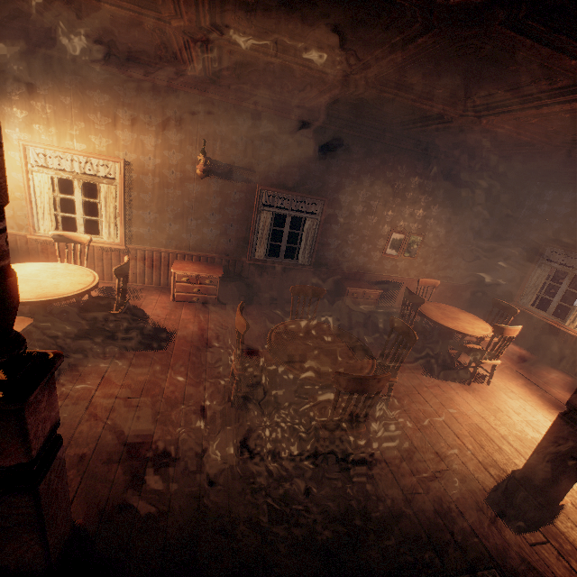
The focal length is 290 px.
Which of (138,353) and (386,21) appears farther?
(138,353)

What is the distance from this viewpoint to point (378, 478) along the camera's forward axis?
119 inches

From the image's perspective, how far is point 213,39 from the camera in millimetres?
3160

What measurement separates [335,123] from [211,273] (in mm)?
3868

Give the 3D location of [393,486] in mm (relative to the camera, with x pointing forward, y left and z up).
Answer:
(2980, -1085, -2044)

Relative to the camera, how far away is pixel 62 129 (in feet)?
16.0

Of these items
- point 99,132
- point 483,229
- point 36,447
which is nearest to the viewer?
point 36,447

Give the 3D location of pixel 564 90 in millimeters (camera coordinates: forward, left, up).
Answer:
(2705, -2591, 1856)

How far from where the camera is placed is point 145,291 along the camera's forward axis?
19.5 ft

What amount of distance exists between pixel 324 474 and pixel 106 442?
2191mm

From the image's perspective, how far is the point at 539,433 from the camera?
418cm

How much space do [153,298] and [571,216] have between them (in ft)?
29.8

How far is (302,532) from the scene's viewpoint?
243 cm

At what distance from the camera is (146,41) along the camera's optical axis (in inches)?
142

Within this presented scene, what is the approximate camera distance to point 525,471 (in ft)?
10.2

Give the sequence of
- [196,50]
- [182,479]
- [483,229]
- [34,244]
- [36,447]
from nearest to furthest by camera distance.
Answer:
[36,447], [182,479], [196,50], [34,244], [483,229]

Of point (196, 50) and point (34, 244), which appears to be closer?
point (196, 50)

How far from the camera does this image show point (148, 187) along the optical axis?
216 inches

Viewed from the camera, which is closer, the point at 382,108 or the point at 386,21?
the point at 386,21

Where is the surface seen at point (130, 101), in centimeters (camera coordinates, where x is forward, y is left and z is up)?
(493, 270, 320)

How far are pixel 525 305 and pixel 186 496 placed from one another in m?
8.14

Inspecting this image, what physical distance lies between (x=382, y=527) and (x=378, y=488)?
14.5 inches

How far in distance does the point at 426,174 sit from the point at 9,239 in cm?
859
